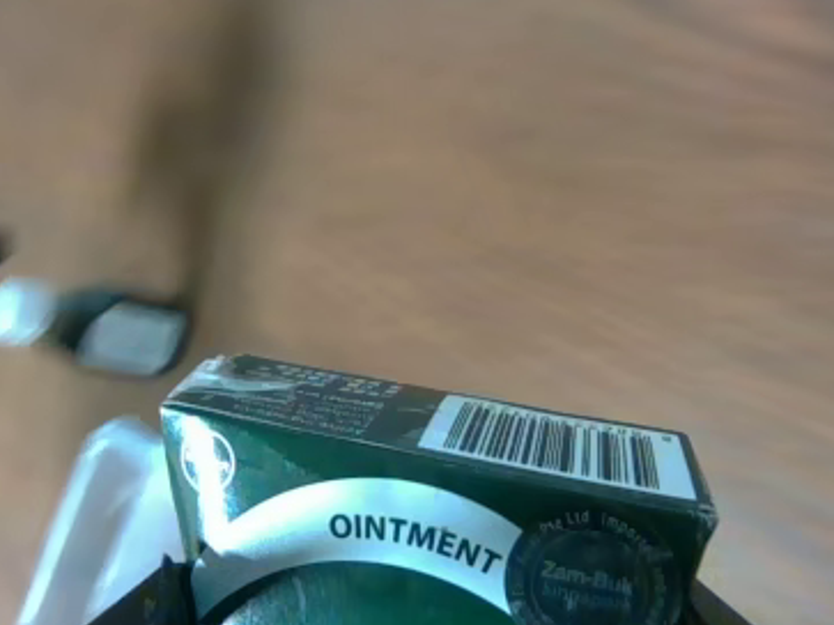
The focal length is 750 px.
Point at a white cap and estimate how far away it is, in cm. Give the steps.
Pixel: (17, 311)
Endpoints: (18, 279), (18, 345)
Span in the image = 345 − 279 = 66 px
Actual span ≈ 3.7 cm
Distance from the camera = focal length × actual span / span in the image = 750 × 3.7 / 66 = 42.0 cm
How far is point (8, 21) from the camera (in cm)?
69.5
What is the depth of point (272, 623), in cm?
8.5
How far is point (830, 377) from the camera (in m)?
0.270
